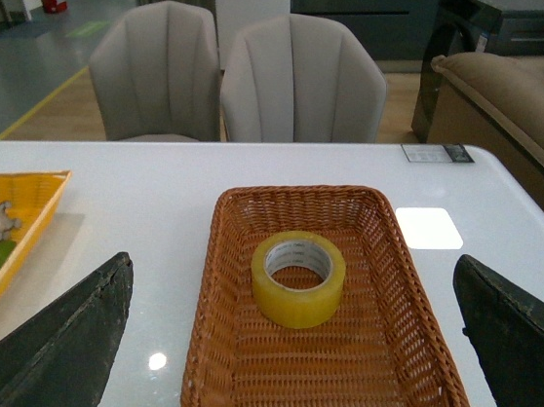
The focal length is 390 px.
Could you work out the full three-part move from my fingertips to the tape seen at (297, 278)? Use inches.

1.5 inches to the right, 11.7 inches down and 11.7 inches forward, relative to the hand.

